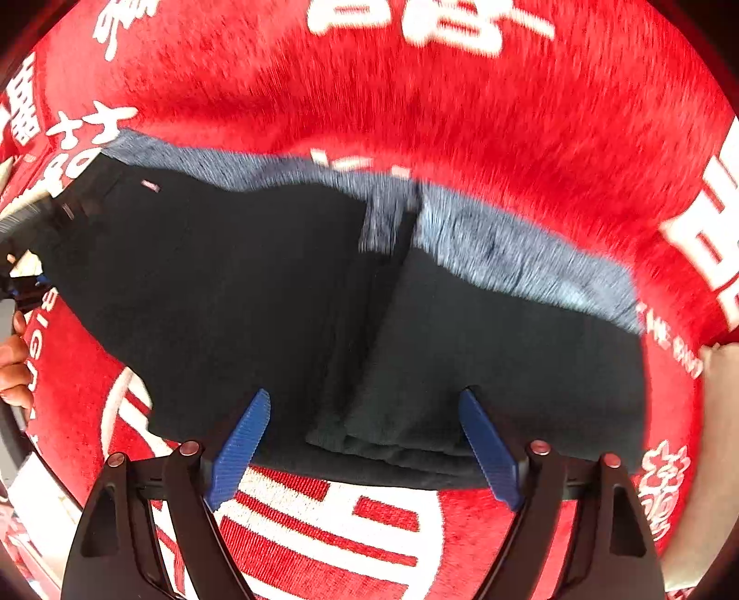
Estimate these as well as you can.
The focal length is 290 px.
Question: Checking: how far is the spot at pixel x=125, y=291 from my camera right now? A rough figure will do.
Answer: approximately 16 cm

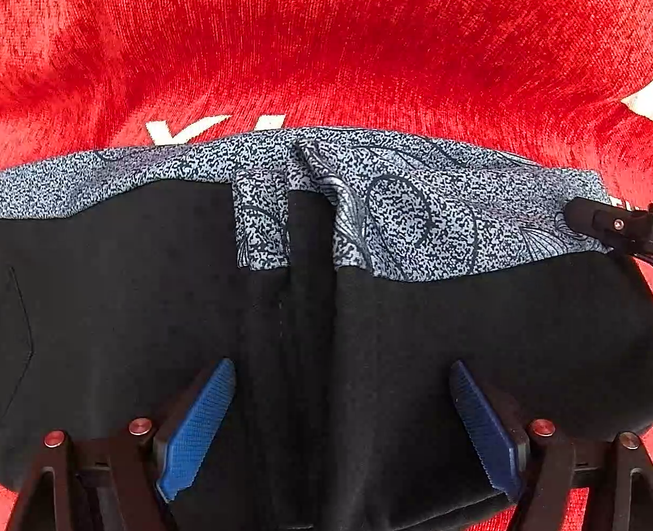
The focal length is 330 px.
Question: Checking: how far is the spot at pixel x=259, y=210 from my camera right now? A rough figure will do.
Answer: approximately 11 cm

